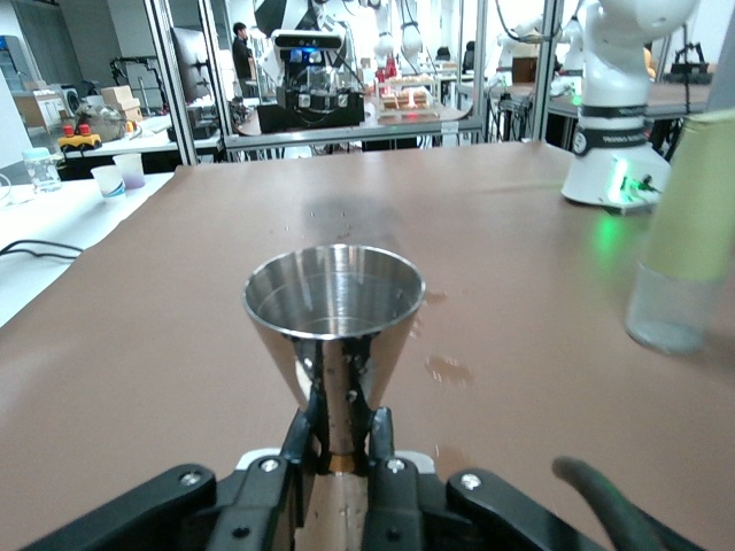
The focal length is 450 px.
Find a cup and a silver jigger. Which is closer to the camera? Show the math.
Cup: at (108, 177), depth ≈ 112.6 cm
Silver jigger: at (333, 309), depth ≈ 14.0 cm
Depths: 14.0 < 112.6
Closer to the camera: silver jigger
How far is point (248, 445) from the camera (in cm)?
38.3
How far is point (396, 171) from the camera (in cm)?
122.5
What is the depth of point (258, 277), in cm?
12.3
